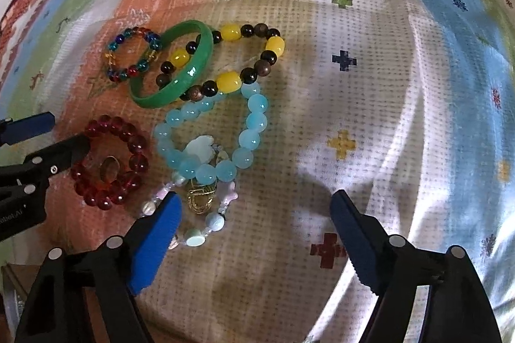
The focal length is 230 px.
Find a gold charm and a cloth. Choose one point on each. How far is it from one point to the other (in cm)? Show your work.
Gold charm: at (202, 199), depth ≈ 12.3 cm
Cloth: at (412, 78), depth ≈ 12.3 cm
Difference in the image plane ≈ 14.9 cm
Depth difference = 12.3 - 12.3 = 0.0 cm
Distance = sqrt(difference in the image plane^2 + depth difference^2) = sqrt(14.9^2 + 0.0^2) = 14.9 cm
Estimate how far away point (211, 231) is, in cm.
11.8
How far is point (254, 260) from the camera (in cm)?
11.1
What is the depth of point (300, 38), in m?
0.144
